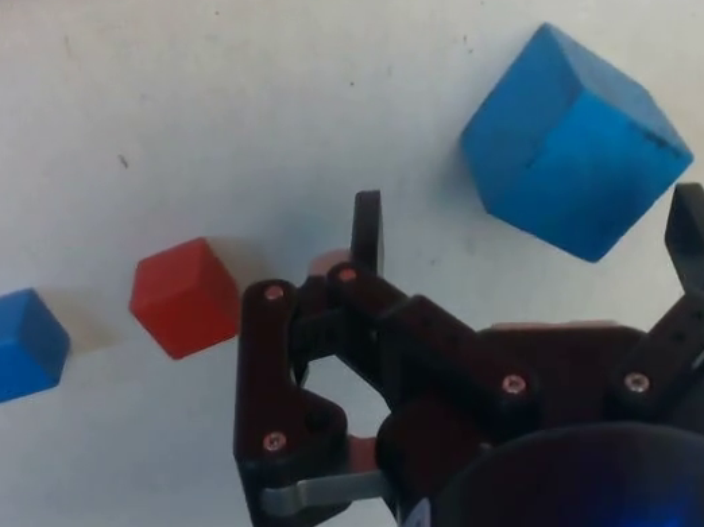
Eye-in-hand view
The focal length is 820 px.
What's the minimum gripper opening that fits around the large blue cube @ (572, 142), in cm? 6.7
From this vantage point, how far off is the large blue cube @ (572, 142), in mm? 244
